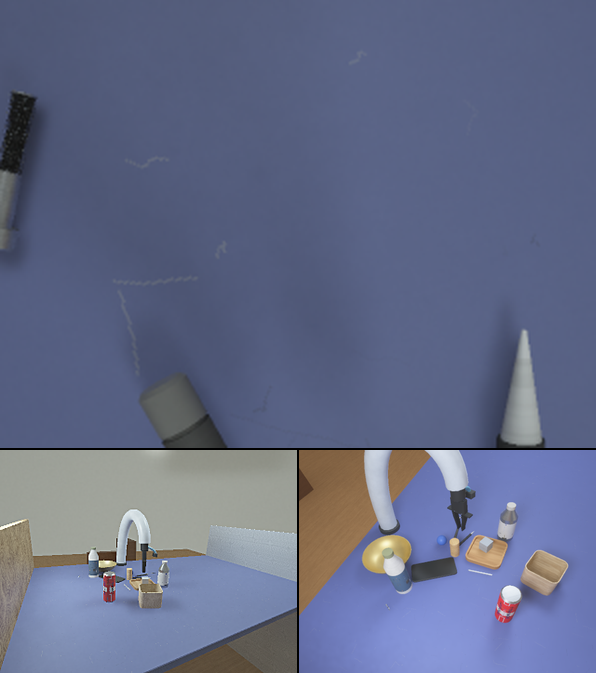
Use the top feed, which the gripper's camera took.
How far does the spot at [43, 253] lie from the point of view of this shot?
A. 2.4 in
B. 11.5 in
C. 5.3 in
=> C.
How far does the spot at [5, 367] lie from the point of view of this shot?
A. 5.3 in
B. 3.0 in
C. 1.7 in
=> A.
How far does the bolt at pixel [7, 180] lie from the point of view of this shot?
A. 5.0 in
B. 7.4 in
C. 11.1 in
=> A.
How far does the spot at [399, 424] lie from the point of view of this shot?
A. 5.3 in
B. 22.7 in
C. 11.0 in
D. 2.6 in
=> A.
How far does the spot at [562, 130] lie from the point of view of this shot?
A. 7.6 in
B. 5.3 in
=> B.
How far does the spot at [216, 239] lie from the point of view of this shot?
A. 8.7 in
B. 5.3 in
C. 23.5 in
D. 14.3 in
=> B.
